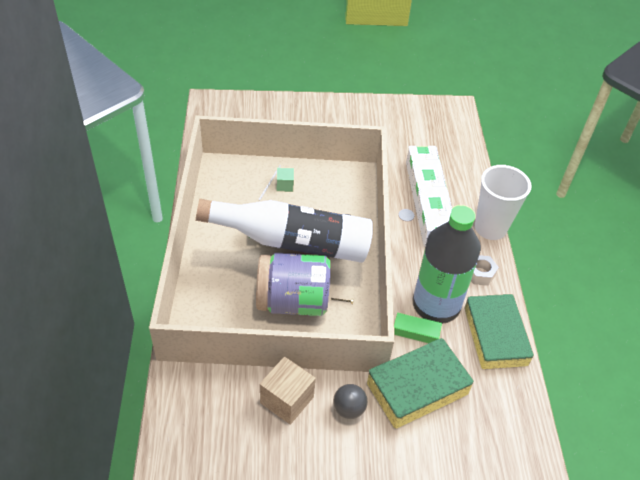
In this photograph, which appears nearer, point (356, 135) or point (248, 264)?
point (248, 264)

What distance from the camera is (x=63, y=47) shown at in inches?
49.27

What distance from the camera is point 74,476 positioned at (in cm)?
135.8

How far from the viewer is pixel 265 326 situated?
0.997 m

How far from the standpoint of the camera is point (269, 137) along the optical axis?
3.876ft

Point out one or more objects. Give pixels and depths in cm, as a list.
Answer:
- nut (487, 266): 107.5 cm
- jar (293, 284): 95.5 cm

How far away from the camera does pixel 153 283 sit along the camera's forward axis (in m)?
1.985

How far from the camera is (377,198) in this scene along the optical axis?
3.816 feet

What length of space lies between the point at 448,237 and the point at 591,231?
143.0 centimetres

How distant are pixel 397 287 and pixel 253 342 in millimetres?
244

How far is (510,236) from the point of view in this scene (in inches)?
85.00

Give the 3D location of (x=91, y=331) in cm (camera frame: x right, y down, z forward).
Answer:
(-45.4, 18.2, 146.5)

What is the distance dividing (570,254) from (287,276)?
1396 millimetres

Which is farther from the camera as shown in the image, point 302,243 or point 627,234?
point 627,234

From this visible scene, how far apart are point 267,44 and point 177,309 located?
189.2 centimetres

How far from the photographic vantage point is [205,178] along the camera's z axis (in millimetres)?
1173

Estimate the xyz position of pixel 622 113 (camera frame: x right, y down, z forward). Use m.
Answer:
(1.047, -0.438, 2.556)

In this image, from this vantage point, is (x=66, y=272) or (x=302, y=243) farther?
(x=66, y=272)
